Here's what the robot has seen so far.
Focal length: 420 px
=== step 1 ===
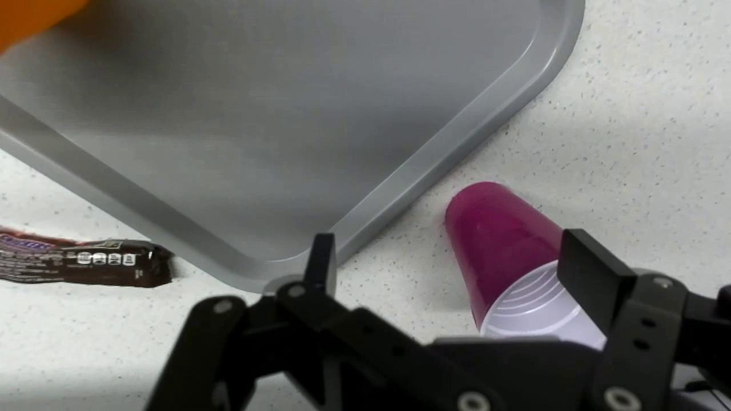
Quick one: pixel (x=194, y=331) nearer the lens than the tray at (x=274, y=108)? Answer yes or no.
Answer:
yes
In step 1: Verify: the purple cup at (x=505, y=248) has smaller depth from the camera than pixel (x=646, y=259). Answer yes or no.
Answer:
yes
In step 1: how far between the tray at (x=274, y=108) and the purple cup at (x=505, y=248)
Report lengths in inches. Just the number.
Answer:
6.4
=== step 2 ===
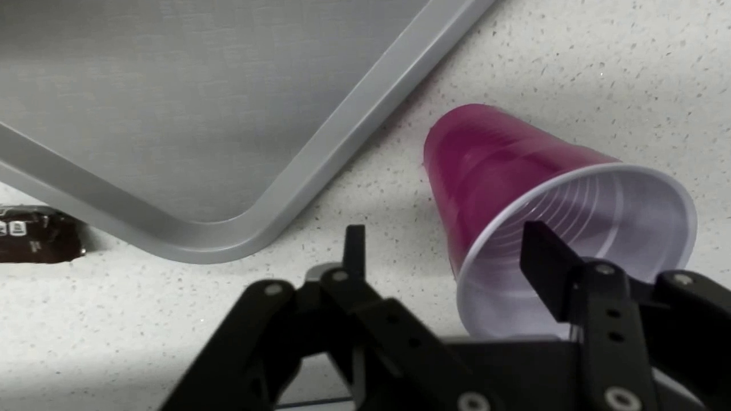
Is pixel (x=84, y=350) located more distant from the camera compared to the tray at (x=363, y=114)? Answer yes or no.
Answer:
yes
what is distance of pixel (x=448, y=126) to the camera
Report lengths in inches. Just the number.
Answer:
8.8
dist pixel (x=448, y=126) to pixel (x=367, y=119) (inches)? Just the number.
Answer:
1.7
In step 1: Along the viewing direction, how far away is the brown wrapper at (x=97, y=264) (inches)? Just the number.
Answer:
10.8
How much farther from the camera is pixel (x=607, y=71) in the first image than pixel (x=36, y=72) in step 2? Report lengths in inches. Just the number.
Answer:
3.4
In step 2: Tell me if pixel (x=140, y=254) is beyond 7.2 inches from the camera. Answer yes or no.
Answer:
yes
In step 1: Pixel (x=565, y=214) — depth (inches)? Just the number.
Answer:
13.4
